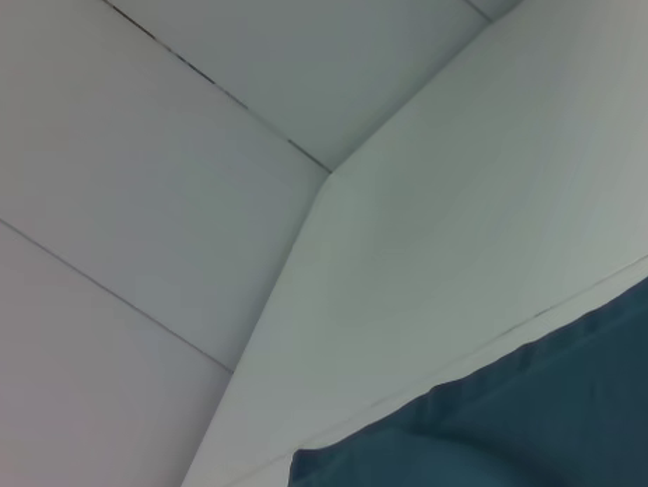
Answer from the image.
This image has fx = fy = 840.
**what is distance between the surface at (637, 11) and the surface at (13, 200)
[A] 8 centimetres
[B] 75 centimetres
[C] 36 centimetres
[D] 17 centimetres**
[B]

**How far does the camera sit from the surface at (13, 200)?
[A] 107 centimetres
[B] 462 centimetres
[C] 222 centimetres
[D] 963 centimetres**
[A]

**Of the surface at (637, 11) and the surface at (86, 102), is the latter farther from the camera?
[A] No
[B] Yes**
[B]

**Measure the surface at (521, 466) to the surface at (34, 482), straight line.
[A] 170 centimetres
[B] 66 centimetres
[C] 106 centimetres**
[B]

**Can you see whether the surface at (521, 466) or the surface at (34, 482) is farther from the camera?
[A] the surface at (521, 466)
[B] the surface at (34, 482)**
[B]

